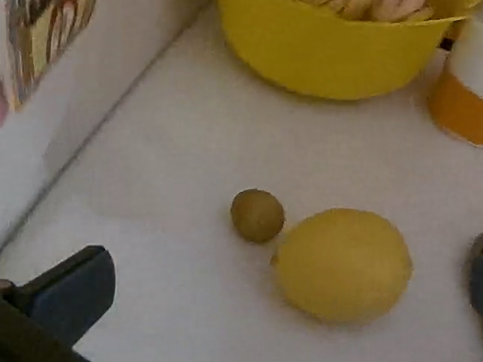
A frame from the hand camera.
1. Find the small brown kiwi and give the pixel.
(257, 215)
2. How wide is the yellow lemon, so I know how far to open the claw?
~6.5 cm
3. Give a pixel on a yellow bowl, and its distance along the optical axis in cm.
(332, 39), 33.2 cm
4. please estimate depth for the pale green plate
Pale green plate not found
